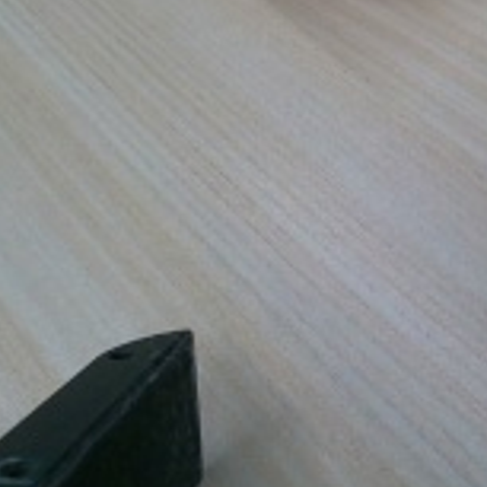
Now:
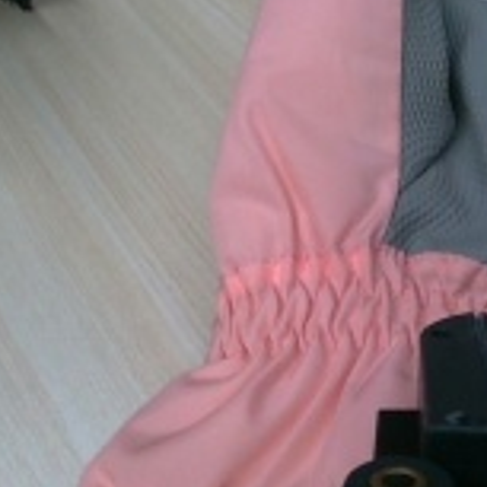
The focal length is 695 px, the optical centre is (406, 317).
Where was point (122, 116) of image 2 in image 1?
out of view
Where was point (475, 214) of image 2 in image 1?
out of view
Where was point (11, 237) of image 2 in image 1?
out of view
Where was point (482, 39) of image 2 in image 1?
out of view
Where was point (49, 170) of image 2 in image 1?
out of view
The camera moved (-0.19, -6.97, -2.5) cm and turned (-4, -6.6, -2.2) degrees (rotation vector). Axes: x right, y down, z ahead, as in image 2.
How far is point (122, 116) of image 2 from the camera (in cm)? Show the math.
Same point in image 1: out of view, so can't triangulate
Estimated depth ≈ 20.4 cm
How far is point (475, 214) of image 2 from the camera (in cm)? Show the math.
Same point in image 1: out of view, so can't triangulate
Estimated depth ≈ 16.0 cm
